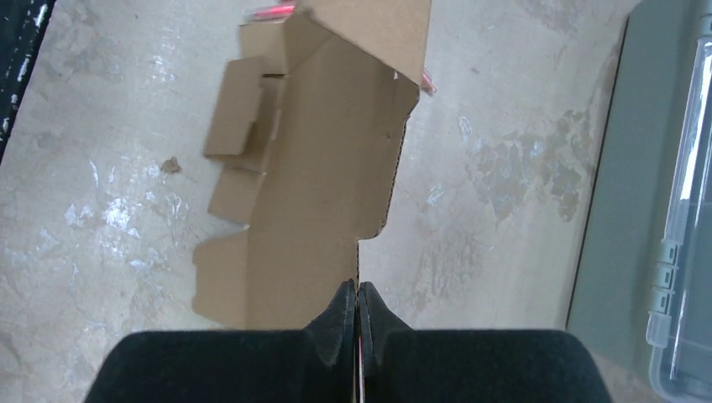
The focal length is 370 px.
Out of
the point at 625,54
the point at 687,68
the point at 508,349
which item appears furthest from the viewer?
the point at 625,54

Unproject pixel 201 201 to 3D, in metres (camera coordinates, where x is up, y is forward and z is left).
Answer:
(0.005, 0.313, 0.139)

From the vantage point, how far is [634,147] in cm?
36.6

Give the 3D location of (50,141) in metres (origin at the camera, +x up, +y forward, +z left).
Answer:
(0.052, 0.286, 0.248)

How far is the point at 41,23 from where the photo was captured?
0.286m

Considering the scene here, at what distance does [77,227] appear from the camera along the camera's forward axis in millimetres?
289

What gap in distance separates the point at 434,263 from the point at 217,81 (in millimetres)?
264

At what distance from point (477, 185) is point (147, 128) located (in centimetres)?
31.2

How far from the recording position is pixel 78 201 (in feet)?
0.952

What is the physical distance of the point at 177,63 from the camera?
31.1 centimetres

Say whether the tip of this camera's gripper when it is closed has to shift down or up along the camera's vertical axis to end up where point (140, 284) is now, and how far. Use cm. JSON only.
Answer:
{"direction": "down", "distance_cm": 3.8}

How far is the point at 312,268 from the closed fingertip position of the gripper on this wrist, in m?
0.053

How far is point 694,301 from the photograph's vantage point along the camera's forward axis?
0.923 ft

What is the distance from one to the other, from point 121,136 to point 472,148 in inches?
12.73

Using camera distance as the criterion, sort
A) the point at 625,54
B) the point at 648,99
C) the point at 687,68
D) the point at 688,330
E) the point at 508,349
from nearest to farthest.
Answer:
the point at 508,349 → the point at 688,330 → the point at 687,68 → the point at 648,99 → the point at 625,54

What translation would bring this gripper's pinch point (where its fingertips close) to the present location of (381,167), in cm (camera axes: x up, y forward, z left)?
(4.5, 3.2, -1.1)

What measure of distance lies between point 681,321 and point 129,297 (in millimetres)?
444

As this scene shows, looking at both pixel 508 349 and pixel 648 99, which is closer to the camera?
pixel 508 349

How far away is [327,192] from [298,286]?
56 mm

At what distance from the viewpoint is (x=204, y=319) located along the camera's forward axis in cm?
31.1

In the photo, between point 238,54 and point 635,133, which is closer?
point 238,54

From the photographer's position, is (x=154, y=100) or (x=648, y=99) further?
(x=648, y=99)

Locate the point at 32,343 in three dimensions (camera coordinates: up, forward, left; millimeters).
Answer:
(-107, 280, 257)

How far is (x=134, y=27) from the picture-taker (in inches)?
11.94

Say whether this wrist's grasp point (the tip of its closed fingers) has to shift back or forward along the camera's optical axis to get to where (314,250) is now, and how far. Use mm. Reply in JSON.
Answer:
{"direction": "forward", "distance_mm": 49}

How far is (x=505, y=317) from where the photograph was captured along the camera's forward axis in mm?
383

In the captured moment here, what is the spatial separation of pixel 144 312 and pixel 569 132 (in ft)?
1.516
